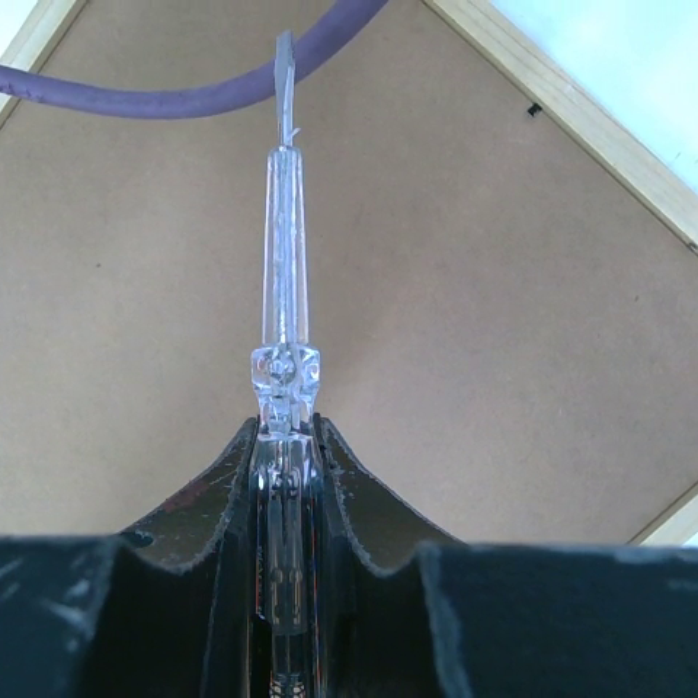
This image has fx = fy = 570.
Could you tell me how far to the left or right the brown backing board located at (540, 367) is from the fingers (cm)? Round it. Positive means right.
12

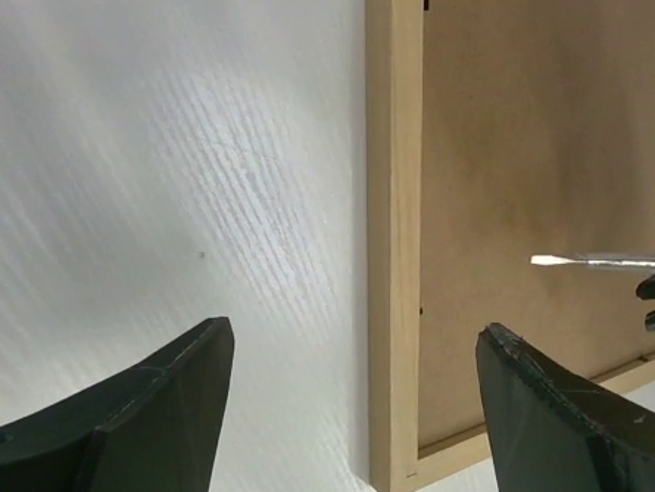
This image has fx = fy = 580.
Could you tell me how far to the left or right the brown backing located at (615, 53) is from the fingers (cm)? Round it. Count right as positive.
14

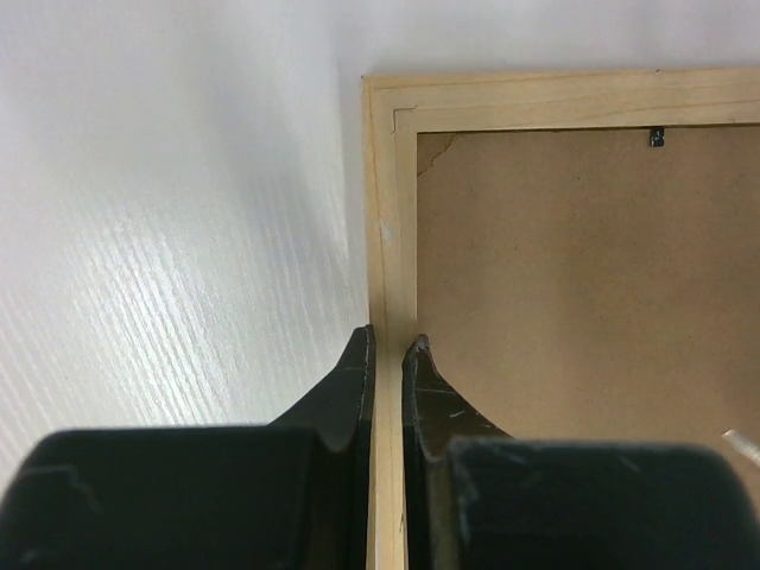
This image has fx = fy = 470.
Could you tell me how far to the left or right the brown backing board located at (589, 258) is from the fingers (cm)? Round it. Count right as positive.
6

